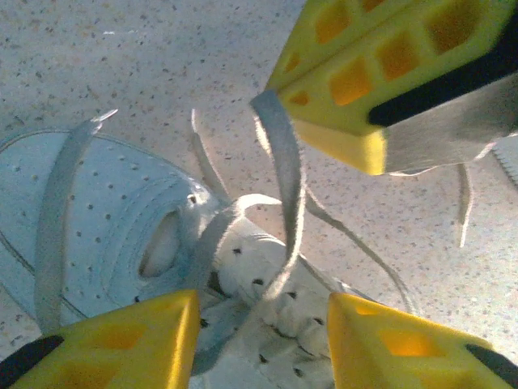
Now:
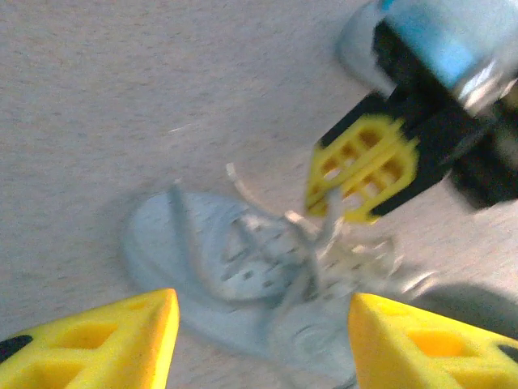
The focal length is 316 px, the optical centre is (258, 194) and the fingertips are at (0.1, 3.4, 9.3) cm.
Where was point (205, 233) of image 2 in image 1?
[113, 222]
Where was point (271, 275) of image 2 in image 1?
[212, 313]
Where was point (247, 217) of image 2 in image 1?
[194, 212]
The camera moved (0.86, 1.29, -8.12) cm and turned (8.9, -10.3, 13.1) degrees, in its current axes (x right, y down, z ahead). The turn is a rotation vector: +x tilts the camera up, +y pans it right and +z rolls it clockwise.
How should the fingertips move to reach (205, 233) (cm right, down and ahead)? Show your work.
Match in image 1: (113, 222)
Lens distortion: small
Corrected for the turn = (113, 222) rotated by (-8.9, 10.3, -13.1) degrees = (188, 294)
Parallax in y = 294 - 233 = 61 px
Pixels from centre = 294 - 194 = 100 px
Depth = (focal length · move down - pixels from centre · move ahead) / parallax = (316 · 1.29 - 100 · (-8.12)) / 61 = (407.64 - (-812)) / 61 = 1219.64 / 61 = 20.0 cm
Right of the camera = (x - centre x) · depth / focal length = (205 - 258) · 20.0 / 316 = -3.4 cm
Down from the camera = (y - centre y) · depth / focal length = (233 - 194) · 20.0 / 316 = 2.5 cm
From the fingertips = (right, down, depth) - fingertips = (-3.4, 2.5, 20.0) - (0.1, 3.4, 9.3) = (-3.5, -0.9, 10.7) cm
Between the fingers? no
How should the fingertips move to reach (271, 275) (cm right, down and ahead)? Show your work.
Match in image 1: (212, 313)
Lens distortion: small
Corrected for the turn = (212, 313) rotated by (-8.9, 10.3, -13.1) degrees = (304, 374)
Parallax in y = 374 - 275 = 99 px
Pixels from centre = 374 - 194 = 180 px
Depth = (focal length · move down - pixels from centre · move ahead) / parallax = (316 · 1.29 - 180 · (-8.12)) / 99 = (407.64 - (-1461.6)) / 99 = 1869.24 / 99 = 18.9 cm
Right of the camera = (x - centre x) · depth / focal length = (271 - 258) · 18.9 / 316 = 0.8 cm
Down from the camera = (y - centre y) · depth / focal length = (275 - 194) · 18.9 / 316 = 4.8 cm
From the fingertips = (right, down, depth) - fingertips = (0.8, 4.8, 18.9) - (0.1, 3.4, 9.3) = (0.7, 1.4, 9.6) cm
Between the fingers? no
